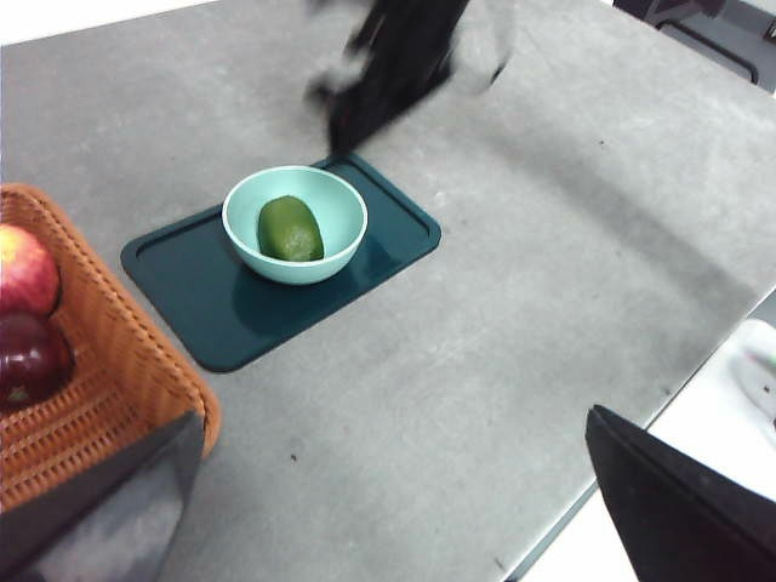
1. Is the dark tray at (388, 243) less than 30 inches from where the fingers end? Answer yes or no.
Yes.
2. How far is the teal bowl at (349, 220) from where the fingertips are in inches? Write numbers in words.
Fifteen inches.
3. Need the left-right offset of the dark green avocado wrt the fingertips. (in inches) Write numbers in words.
Left by four inches.
4. In the direction the gripper is pointing, how far off is the dark green avocado in inches? Write numbers in words.
Fourteen inches.
